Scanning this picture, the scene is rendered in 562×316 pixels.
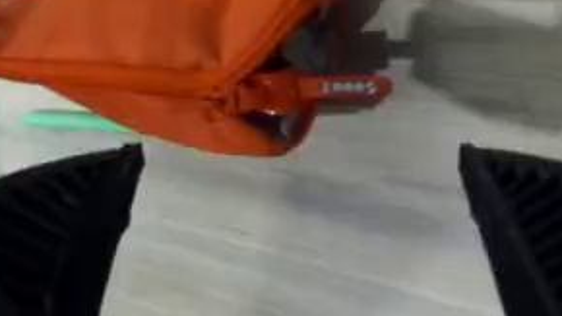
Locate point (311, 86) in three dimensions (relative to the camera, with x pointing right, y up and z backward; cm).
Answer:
(1.2, 2.8, -27.2)

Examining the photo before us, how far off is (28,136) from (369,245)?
26.5 centimetres

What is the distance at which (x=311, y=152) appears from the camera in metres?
0.354

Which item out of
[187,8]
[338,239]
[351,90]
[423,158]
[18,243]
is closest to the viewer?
[18,243]

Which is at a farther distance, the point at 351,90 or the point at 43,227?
the point at 351,90

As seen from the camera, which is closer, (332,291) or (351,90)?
(351,90)

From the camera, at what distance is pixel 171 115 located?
30.2 cm

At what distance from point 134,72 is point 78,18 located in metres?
0.049

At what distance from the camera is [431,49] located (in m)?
0.296

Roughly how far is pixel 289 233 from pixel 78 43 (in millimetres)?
149

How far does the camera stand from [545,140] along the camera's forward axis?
28.1 centimetres

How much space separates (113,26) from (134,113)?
1.57 inches

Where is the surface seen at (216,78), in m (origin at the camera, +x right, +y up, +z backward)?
(-0.025, 0.031, -0.275)

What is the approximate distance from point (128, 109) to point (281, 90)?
0.081m

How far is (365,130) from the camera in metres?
0.330

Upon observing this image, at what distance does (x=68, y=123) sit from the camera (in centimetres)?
45.6

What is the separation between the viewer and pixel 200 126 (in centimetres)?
29.6

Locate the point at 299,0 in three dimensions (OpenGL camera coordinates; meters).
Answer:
(0.007, 0.060, -0.267)

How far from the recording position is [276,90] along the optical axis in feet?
0.898

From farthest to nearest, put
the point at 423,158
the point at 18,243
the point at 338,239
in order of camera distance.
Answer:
the point at 338,239
the point at 423,158
the point at 18,243

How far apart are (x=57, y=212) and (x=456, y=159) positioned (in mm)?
199

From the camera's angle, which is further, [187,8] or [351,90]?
[187,8]

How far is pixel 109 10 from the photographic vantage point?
0.309 m
